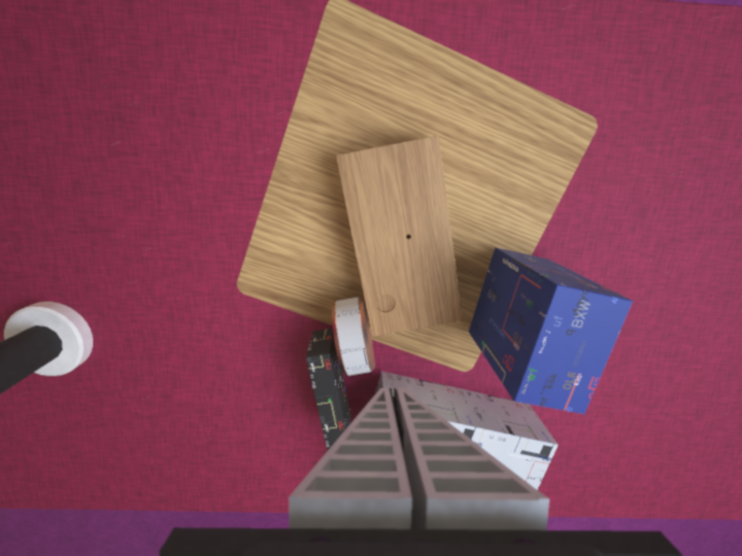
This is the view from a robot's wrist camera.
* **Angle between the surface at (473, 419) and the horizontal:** 90°
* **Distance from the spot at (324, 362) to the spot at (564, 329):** 9 in
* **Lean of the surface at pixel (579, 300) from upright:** 90°
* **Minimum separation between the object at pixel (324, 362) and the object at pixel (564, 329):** 7 in
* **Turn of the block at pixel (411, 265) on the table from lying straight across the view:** 80°
